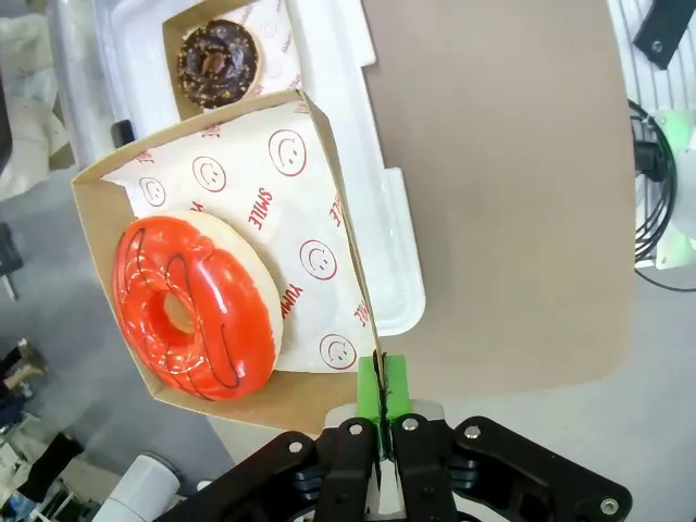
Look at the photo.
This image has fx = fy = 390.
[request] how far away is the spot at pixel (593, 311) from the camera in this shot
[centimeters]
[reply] 39.2 cm.
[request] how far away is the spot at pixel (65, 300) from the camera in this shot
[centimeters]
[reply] 197.3 cm.
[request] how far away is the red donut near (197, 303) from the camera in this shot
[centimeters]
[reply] 14.1 cm.
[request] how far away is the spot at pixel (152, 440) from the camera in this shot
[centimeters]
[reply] 235.2 cm.
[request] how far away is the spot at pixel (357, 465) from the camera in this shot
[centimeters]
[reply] 8.8 cm.
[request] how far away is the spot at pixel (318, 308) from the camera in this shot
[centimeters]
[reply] 17.4 cm.
